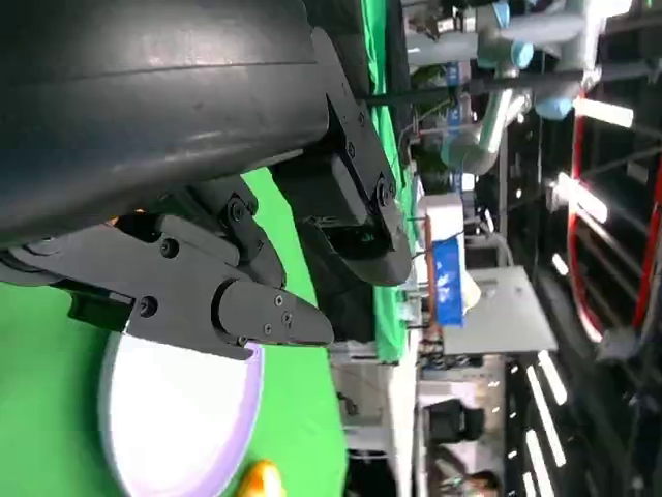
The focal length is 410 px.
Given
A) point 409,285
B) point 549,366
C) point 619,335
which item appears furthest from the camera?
point 549,366

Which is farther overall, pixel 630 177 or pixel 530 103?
pixel 630 177

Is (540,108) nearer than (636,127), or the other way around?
(540,108)

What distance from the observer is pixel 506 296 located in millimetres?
1541

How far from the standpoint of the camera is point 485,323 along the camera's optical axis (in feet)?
4.704

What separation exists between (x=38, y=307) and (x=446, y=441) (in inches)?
134.05

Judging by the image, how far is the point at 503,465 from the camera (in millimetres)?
5468

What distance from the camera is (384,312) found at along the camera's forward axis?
102.8 cm

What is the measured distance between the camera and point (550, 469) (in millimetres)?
5199

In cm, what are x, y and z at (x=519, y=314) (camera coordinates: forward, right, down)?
(143.7, 64.8, 22.8)

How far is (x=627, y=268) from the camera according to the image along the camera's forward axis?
4804 mm

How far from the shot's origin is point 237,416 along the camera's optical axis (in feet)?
1.229

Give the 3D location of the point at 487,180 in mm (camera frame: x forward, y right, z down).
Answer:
(6196, 2300, -1060)

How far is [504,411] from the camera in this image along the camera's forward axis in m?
5.517

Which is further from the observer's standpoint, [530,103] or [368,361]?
[530,103]

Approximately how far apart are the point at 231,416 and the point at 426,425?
10.137 feet

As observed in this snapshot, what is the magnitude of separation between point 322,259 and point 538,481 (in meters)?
5.830

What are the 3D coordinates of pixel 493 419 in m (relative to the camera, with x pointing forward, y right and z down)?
(5.554, 2.158, 2.340)

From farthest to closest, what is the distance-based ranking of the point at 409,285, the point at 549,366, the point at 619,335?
the point at 549,366, the point at 619,335, the point at 409,285

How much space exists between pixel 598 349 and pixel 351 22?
521.3cm

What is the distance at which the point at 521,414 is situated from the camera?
17.785ft

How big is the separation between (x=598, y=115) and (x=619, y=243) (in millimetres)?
1593

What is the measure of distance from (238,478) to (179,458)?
10.9cm
